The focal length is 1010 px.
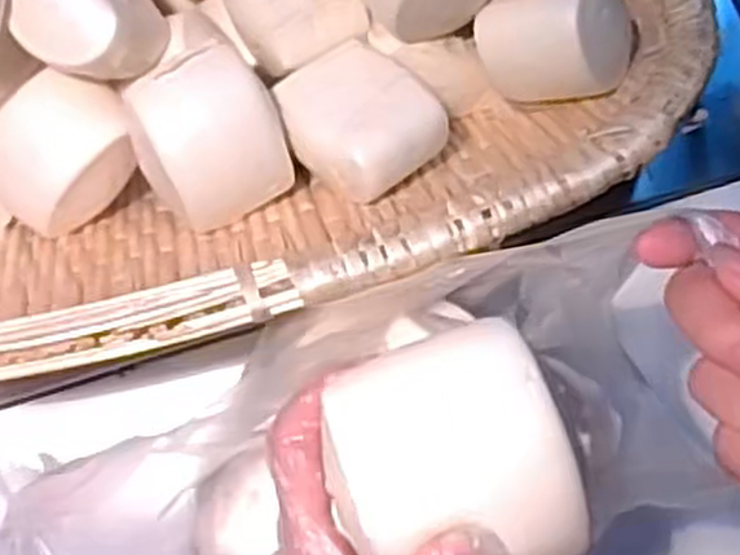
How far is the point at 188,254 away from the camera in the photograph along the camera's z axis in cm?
50.9

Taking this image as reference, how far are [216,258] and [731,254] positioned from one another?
0.27 meters

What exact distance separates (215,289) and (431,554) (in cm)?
20.1

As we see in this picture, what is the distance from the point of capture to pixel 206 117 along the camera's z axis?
0.48m

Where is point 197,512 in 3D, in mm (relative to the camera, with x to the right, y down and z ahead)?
(-88, 118, 526)

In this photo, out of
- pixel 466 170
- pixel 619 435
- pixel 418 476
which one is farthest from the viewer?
pixel 466 170

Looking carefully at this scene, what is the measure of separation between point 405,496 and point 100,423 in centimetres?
30.7

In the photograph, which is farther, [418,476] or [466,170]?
[466,170]

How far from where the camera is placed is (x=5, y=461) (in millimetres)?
566

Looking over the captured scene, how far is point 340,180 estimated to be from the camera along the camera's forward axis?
50.3cm

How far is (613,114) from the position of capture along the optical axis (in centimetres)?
51.4

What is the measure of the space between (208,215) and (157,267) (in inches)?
1.54

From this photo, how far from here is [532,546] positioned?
31.5 cm

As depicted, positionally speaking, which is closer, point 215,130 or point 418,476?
point 418,476

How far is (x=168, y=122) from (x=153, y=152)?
16mm

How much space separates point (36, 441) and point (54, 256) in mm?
109

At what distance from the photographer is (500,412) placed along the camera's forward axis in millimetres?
309

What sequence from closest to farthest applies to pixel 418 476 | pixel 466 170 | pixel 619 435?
pixel 418 476
pixel 619 435
pixel 466 170

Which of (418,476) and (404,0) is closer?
(418,476)

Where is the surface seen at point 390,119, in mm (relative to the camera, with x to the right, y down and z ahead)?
(10, -78, 488)

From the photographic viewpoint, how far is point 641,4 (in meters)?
0.56

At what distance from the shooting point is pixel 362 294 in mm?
470

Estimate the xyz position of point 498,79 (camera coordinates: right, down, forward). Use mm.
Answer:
(66, -102, 512)
